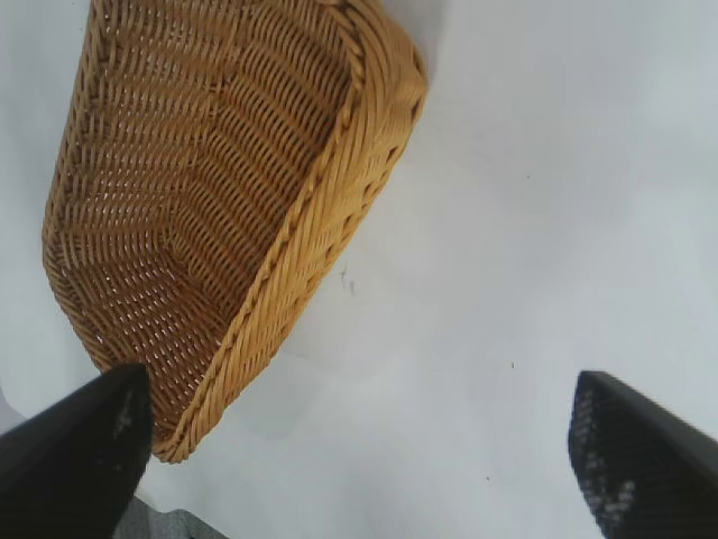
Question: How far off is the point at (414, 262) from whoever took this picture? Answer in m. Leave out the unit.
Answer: 0.30

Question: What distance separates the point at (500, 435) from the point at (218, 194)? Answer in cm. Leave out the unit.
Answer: 23

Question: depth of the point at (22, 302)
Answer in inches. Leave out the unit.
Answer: 23

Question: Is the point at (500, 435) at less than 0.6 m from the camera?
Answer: yes

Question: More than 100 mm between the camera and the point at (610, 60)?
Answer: yes

